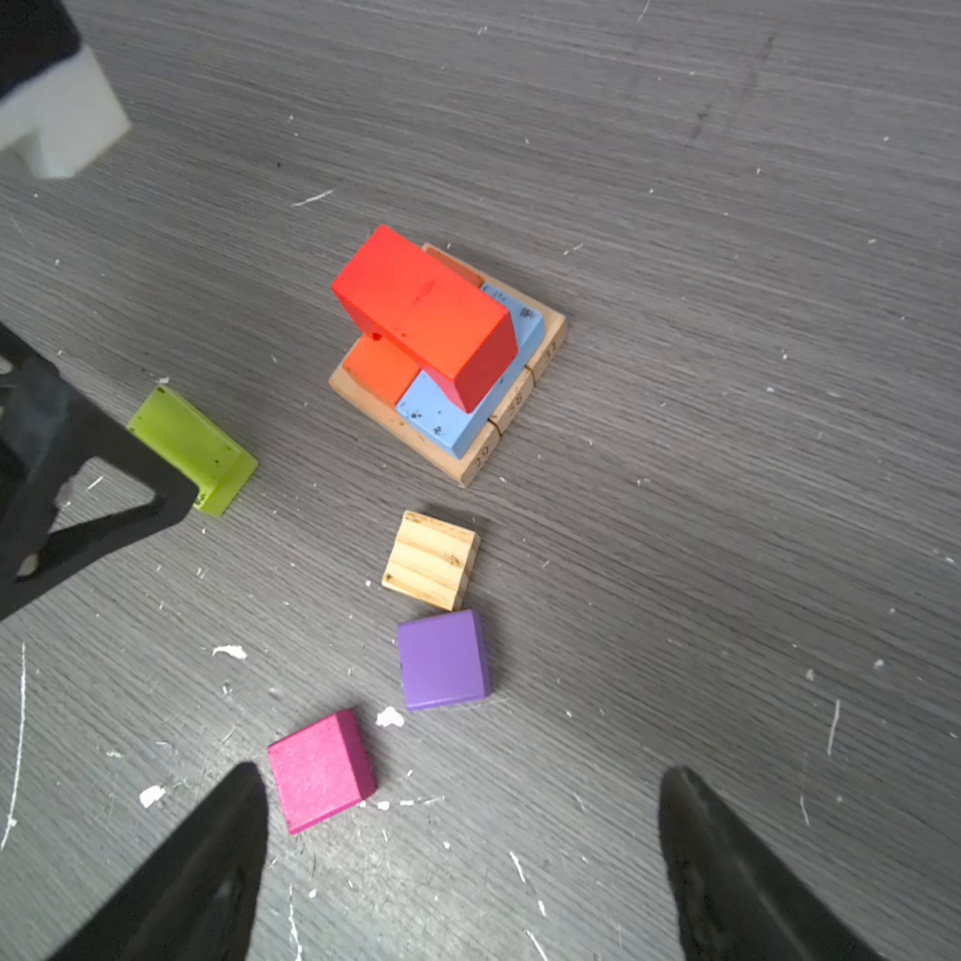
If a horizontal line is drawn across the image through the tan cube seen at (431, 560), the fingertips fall below it.
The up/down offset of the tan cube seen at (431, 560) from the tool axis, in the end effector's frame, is 3.0 centimetres down.
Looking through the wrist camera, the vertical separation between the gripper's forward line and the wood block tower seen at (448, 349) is 4.5 centimetres up.
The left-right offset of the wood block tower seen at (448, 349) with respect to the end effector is 0.4 centimetres to the left.
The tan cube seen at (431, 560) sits 11.4 centimetres from the gripper's fingertips.
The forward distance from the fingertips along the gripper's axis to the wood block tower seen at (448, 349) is 11.3 centimetres.
